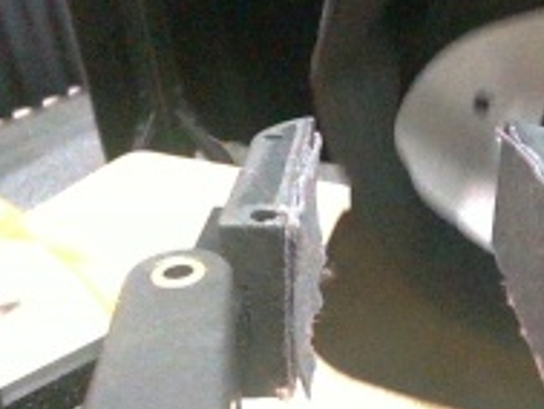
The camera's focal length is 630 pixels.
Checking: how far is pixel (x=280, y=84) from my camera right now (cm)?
Approx. 153.8 cm.
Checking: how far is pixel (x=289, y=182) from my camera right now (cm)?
Approx. 8.7 cm.
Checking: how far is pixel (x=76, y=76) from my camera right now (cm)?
Approx. 254.8 cm.
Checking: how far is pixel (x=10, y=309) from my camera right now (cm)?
Approx. 50.6 cm.
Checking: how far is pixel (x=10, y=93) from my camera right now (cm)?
Approx. 235.2 cm.
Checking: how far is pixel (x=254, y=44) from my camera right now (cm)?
Approx. 151.3 cm.
